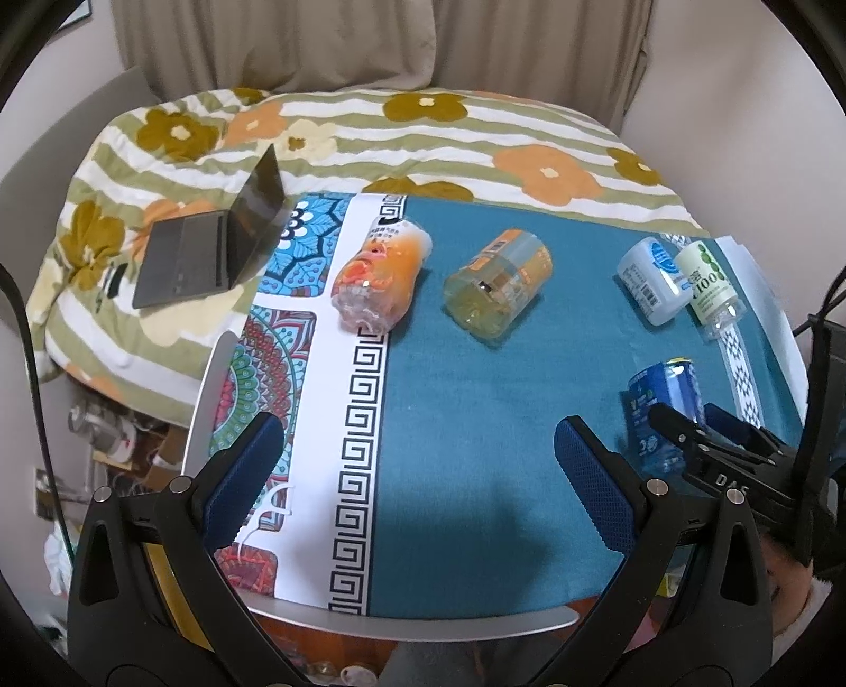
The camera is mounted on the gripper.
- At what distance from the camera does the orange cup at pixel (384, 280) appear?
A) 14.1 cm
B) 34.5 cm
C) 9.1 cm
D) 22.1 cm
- D
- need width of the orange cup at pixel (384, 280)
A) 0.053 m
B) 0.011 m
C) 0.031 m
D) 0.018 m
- A
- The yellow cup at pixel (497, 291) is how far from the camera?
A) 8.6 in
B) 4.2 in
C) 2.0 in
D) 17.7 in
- A
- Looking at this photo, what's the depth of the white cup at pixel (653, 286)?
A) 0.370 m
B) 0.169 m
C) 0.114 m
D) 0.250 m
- D
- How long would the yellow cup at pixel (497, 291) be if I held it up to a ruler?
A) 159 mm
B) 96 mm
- B
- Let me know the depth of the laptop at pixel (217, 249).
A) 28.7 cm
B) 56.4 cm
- B
